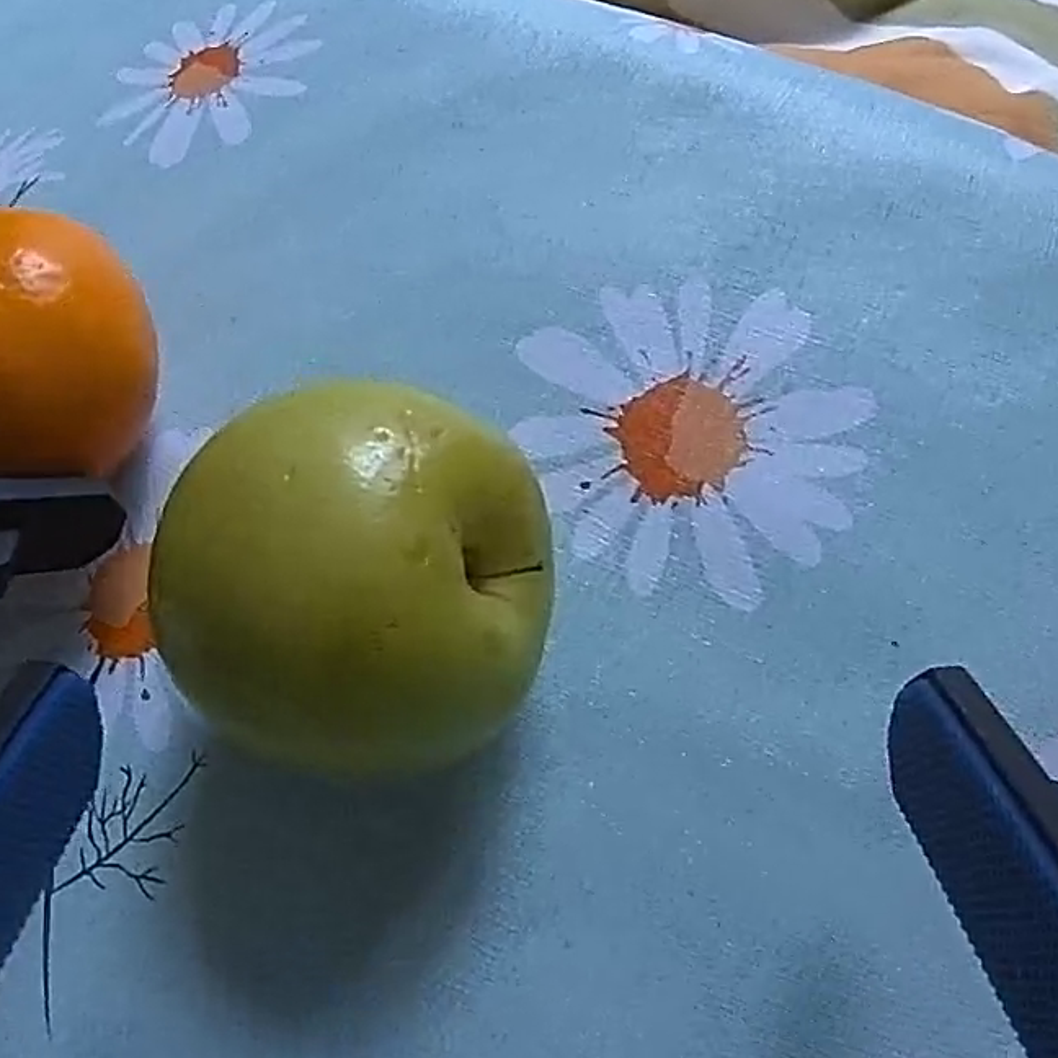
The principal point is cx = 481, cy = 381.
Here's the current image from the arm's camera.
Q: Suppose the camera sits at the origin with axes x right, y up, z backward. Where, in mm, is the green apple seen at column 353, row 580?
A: (-15, -20, -110)
